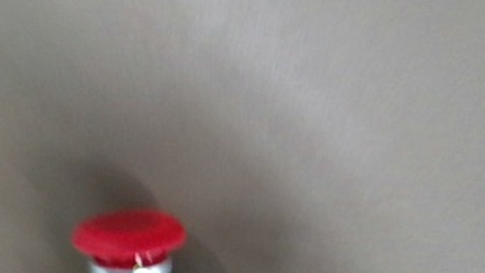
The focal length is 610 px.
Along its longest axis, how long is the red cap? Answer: 0.037 metres
